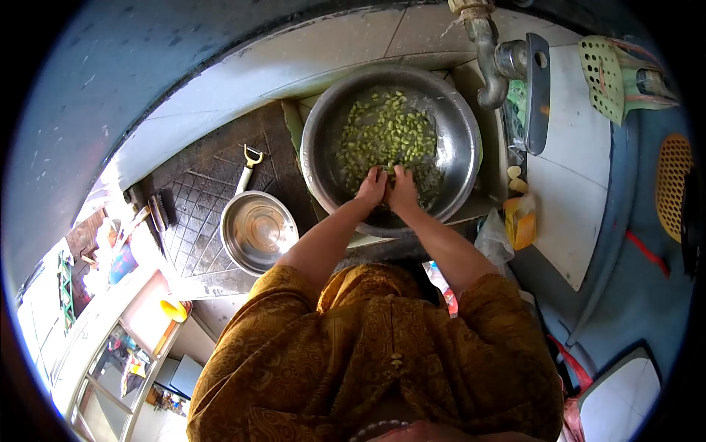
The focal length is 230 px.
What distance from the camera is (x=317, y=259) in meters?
0.352

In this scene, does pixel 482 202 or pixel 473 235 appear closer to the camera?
pixel 473 235

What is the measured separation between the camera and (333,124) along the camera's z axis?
48.3cm

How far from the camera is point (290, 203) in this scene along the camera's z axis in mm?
553

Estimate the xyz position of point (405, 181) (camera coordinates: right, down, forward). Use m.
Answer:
(0.115, -0.101, 0.498)

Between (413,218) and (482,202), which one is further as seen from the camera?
(482,202)

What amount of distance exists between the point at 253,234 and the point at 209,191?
0.628 ft

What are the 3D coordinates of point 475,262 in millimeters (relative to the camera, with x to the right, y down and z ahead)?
(211, 64, 353)

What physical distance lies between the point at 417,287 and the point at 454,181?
0.877ft

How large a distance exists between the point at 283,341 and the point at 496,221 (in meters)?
0.521

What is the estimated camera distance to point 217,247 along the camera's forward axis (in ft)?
1.990

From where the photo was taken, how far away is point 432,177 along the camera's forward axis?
0.550 meters

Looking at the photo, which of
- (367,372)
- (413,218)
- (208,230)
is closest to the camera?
(367,372)

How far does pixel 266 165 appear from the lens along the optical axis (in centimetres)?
53.0

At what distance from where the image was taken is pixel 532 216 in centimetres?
41.9

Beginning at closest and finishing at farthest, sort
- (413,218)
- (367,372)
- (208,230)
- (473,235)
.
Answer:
(367,372), (413,218), (473,235), (208,230)

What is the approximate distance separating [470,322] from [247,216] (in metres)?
0.560

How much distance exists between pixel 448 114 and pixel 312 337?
0.506 metres

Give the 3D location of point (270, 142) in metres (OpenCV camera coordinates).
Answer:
(-0.213, -0.210, 0.514)

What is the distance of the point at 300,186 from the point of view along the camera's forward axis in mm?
541

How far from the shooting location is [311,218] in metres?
0.563

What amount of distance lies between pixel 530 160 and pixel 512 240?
213 mm

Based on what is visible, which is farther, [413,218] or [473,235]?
[473,235]
